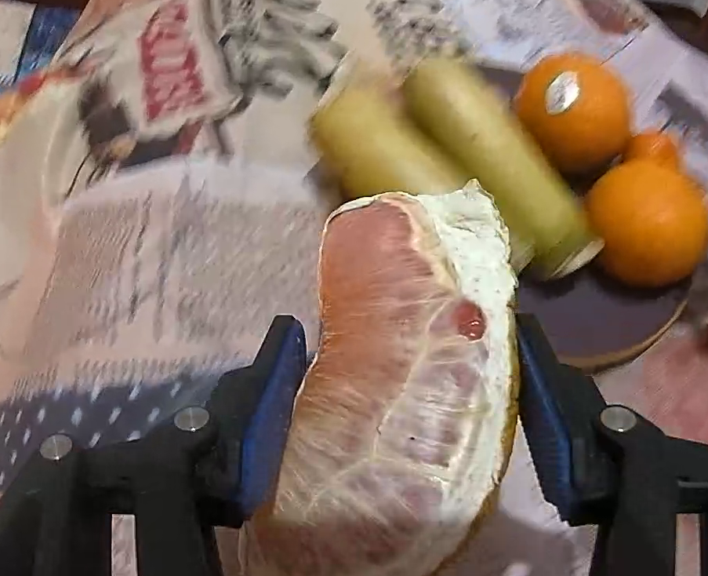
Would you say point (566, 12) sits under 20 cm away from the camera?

No.

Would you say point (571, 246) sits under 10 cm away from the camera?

No.

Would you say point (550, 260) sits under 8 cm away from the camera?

No.

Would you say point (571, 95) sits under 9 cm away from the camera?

No.

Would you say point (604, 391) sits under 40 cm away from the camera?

Yes.

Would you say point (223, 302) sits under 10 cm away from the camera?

No.

